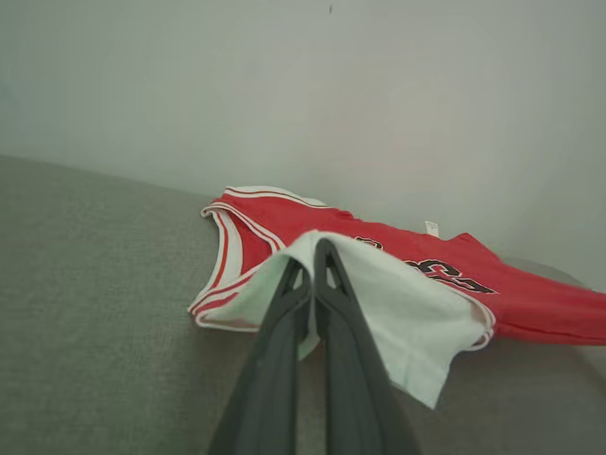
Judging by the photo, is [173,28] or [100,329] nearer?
[100,329]

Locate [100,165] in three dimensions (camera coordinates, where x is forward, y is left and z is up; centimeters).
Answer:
(43.8, 29.3, 8.9)

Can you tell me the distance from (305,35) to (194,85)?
0.17 m

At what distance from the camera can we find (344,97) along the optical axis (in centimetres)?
46.8

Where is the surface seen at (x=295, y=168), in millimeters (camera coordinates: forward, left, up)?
(510, 15, 98)

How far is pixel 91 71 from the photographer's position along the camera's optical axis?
14.95 inches

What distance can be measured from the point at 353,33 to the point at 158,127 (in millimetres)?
307

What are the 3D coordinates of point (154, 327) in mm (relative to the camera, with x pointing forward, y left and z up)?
(198, 95, -64)

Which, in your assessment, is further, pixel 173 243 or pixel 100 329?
pixel 173 243

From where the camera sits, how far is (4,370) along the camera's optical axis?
0.15 meters

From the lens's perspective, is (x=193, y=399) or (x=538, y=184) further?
(x=538, y=184)

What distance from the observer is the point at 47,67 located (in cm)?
36.6

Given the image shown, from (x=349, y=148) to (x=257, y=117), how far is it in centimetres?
15.9

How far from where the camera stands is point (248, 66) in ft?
1.37

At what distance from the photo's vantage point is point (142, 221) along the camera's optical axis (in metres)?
0.29

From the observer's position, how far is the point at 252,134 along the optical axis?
46.6cm

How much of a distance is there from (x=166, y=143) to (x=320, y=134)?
231 mm

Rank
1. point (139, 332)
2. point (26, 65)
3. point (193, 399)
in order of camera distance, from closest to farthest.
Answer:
point (193, 399)
point (139, 332)
point (26, 65)

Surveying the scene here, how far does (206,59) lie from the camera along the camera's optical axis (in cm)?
40.2

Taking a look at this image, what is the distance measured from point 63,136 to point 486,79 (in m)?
0.65

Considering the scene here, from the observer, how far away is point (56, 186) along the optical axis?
295 mm

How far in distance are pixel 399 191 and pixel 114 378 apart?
0.52m

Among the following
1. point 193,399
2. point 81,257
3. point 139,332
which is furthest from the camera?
point 81,257
